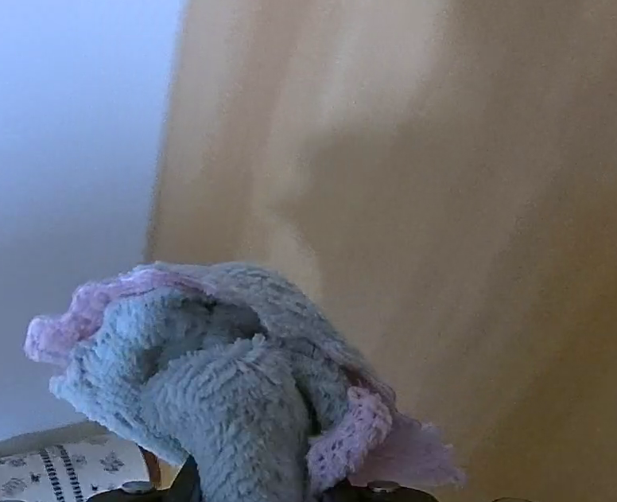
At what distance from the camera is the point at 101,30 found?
0.286m

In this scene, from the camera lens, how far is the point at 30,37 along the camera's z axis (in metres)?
0.267

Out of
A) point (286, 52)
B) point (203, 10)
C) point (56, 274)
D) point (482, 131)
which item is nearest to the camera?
point (482, 131)

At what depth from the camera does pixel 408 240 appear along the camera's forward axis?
190 mm

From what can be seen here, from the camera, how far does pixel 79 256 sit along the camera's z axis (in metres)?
0.380

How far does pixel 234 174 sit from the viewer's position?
0.280 metres

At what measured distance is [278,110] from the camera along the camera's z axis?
0.240 meters

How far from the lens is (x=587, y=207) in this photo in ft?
0.443

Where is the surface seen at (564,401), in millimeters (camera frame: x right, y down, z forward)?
(70, 39, 147)

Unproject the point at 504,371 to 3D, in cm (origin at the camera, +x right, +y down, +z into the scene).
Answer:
(5.8, 3.4, 16.5)

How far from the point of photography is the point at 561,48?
5.19 inches

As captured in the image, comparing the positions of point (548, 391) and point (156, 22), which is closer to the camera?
point (548, 391)

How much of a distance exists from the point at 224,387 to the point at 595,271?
0.094m

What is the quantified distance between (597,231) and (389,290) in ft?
0.276

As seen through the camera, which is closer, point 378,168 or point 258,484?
point 258,484

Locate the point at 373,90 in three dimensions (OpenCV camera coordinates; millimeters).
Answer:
(22, -53, 192)

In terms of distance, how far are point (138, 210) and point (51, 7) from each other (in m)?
0.156

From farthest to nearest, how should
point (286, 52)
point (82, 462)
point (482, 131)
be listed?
point (82, 462), point (286, 52), point (482, 131)

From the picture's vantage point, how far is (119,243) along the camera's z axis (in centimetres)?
39.2

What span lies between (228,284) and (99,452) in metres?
0.454

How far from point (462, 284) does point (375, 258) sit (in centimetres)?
3.9

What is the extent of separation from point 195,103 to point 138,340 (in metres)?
0.210

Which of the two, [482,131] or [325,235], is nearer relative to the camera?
[482,131]
